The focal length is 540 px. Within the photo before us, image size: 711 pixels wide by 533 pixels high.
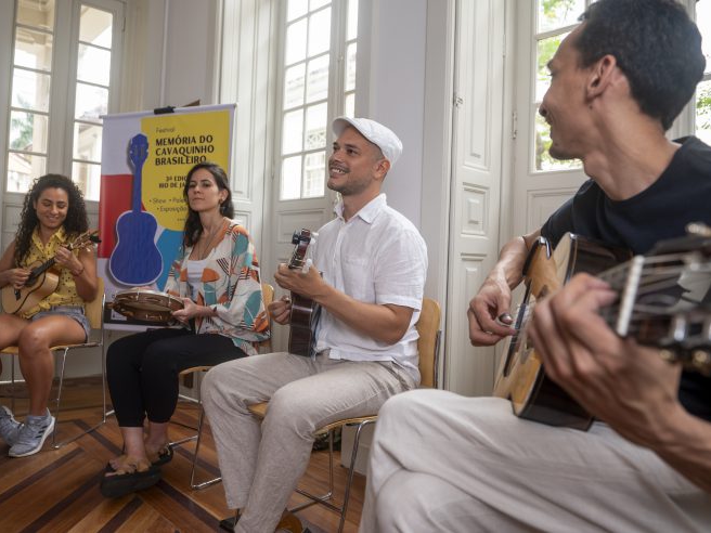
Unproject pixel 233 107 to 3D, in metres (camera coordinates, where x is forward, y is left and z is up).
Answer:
(3.21, 0.72, 0.94)

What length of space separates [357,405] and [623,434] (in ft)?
3.54

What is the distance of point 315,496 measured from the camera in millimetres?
2165

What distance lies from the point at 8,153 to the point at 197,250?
7.57 feet

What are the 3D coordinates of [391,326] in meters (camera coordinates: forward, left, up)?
(1.71, -0.11, -0.19)

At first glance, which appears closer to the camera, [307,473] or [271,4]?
[307,473]

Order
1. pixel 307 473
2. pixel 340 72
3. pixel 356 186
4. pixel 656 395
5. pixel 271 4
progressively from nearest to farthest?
pixel 656 395 → pixel 356 186 → pixel 307 473 → pixel 340 72 → pixel 271 4

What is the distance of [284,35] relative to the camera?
3.98 m

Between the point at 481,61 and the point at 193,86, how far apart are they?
2342 mm

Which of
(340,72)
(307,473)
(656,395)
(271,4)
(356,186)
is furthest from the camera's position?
(271,4)

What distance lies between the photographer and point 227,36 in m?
3.78

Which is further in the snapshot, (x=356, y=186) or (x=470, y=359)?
(x=470, y=359)

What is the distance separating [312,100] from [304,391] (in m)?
2.51

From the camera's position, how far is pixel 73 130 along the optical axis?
4195 millimetres

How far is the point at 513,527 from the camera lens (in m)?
0.81

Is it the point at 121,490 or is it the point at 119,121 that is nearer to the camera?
the point at 121,490

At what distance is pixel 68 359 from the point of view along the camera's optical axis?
4.18 m

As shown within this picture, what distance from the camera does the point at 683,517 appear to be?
0.67 m

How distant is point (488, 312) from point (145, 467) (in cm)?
170

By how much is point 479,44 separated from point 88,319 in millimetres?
2564

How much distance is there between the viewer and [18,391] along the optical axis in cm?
380

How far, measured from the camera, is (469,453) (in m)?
0.81

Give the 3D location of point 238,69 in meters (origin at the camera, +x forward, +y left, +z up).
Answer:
(3.81, 0.82, 1.39)
